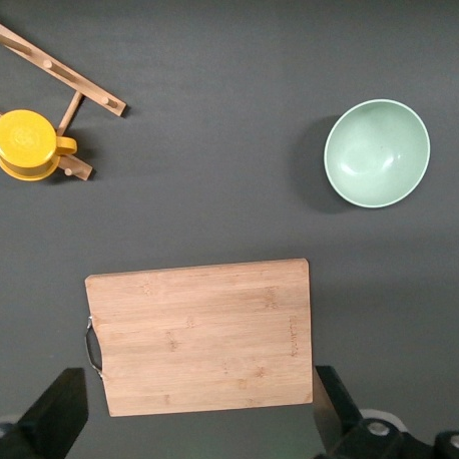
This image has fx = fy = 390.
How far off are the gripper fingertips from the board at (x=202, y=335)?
17.2 inches
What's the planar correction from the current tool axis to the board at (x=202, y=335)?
1.0 inches to the left, then 4.5 inches down
